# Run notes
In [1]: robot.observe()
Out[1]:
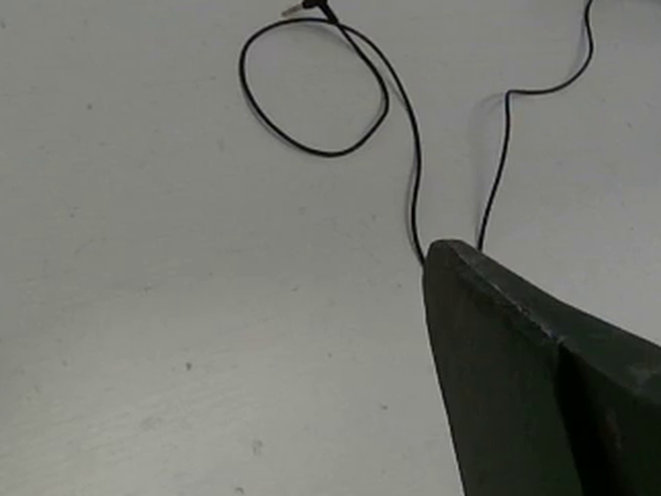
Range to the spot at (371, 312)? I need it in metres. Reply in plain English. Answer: Depth: 0.408 meters.
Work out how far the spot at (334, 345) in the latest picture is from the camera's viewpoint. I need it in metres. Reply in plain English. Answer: The camera is 0.391 meters from the spot at (334, 345) in the latest picture.
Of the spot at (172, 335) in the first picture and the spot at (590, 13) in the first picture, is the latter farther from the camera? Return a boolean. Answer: true
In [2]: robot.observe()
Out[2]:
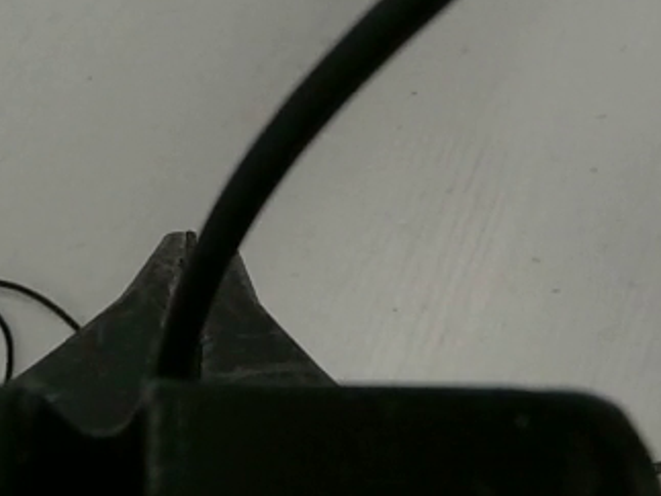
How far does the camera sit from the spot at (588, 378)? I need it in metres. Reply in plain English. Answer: Approximately 0.236 meters.
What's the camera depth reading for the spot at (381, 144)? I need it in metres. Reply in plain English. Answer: 0.271 meters, roughly.
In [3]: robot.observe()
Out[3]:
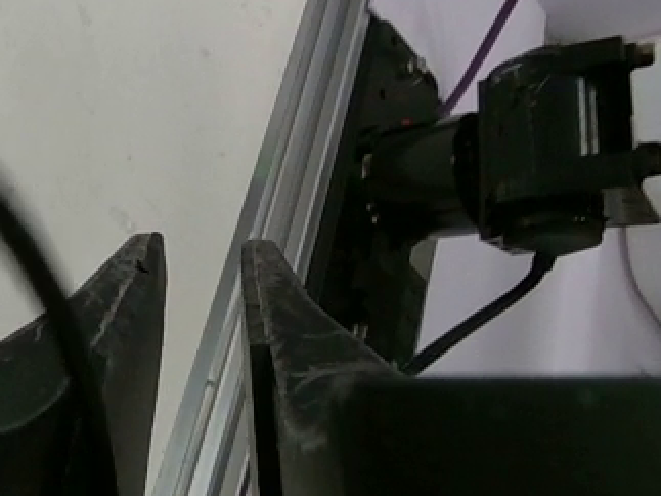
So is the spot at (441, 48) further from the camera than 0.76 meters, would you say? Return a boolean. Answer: false
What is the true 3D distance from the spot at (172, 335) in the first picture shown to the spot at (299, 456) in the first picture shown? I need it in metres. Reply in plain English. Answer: Around 0.076 meters.
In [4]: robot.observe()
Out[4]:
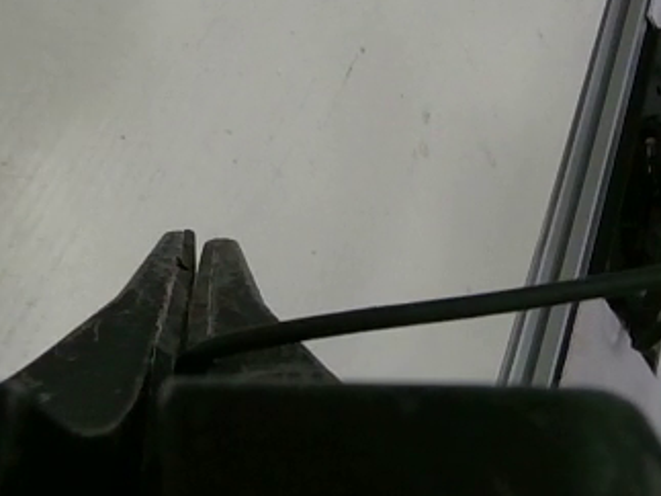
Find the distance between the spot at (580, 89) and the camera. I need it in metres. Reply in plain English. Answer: That's 0.481 meters.
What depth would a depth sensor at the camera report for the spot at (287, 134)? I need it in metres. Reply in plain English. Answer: Around 0.300 meters.
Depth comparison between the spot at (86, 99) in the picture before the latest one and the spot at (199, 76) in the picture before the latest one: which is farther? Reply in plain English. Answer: Probably the spot at (199, 76) in the picture before the latest one.
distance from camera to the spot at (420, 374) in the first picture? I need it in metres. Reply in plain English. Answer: The spot at (420, 374) in the first picture sits about 0.405 meters away.
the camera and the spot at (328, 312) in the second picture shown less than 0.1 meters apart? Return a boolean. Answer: false
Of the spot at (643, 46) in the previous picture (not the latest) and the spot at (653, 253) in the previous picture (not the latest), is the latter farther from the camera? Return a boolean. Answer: true
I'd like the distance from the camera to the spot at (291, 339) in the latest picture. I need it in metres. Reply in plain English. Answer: Roughly 0.096 meters from the viewpoint.
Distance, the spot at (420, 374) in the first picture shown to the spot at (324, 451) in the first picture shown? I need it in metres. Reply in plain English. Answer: Straight line: 0.066 meters.
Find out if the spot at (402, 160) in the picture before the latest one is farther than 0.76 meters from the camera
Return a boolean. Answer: false
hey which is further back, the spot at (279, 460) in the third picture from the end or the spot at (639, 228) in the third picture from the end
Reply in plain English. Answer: The spot at (639, 228) in the third picture from the end, I'd say.
